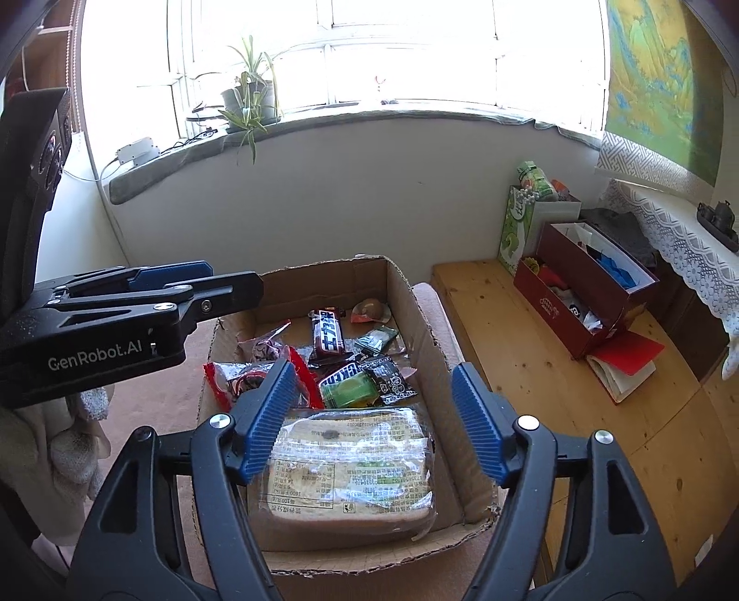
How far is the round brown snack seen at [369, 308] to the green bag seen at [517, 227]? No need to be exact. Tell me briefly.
About 60 cm, straight-line.
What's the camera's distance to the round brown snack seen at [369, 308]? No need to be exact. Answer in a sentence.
It's 29 cm away.
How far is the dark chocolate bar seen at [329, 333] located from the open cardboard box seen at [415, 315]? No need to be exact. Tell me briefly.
About 8 cm.
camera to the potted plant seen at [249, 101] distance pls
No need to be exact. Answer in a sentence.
The depth is 41 cm.
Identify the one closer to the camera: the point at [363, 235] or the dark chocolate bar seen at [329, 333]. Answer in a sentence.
The dark chocolate bar seen at [329, 333] sits closer.
